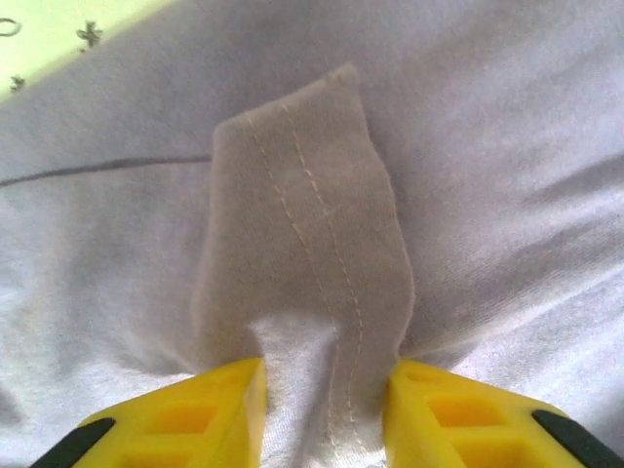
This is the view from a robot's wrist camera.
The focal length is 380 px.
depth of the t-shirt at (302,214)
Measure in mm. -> Approximately 81 mm.
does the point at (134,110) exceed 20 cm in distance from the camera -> no
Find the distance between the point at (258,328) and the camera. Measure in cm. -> Roughly 8.6 cm from the viewpoint.
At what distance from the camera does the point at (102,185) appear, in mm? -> That's 87 mm.
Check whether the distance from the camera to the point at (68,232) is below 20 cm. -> yes
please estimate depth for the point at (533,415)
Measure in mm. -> The point at (533,415) sits about 62 mm away.
